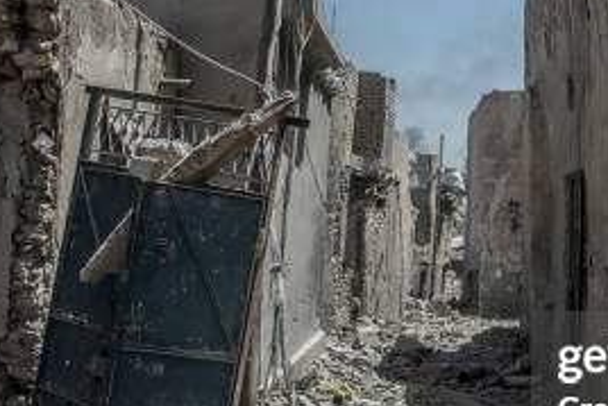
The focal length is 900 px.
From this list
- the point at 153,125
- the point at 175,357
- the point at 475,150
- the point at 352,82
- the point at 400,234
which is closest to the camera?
the point at 175,357

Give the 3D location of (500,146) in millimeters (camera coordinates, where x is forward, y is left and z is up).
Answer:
(21815, -4859, 1402)

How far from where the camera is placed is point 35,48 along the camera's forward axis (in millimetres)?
5120

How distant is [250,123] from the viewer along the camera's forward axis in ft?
16.0

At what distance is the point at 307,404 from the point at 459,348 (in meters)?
5.64

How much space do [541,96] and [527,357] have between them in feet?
10.7

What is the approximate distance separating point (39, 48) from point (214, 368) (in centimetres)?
199

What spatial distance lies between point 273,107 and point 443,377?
621 cm

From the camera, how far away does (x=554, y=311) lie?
9900 millimetres

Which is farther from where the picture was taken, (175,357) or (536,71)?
(536,71)

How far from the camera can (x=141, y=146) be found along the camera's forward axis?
19.8 ft

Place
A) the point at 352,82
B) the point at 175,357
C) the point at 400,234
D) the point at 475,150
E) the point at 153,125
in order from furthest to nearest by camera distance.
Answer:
the point at 475,150 > the point at 400,234 > the point at 352,82 > the point at 153,125 > the point at 175,357

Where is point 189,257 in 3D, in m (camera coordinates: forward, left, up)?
(4.95, 0.61, -0.30)

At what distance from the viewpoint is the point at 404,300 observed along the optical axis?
20.3 metres

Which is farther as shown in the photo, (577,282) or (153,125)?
(577,282)

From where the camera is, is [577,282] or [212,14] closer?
[212,14]

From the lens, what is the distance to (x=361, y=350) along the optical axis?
38.8 ft

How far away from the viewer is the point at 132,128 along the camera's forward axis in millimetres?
6208

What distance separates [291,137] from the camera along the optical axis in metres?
8.42

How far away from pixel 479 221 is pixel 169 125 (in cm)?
1623

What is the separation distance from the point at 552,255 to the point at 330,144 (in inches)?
123

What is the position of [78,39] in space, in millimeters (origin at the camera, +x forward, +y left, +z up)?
(5370, 1281, 936)

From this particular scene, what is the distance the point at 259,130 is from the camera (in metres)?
4.94
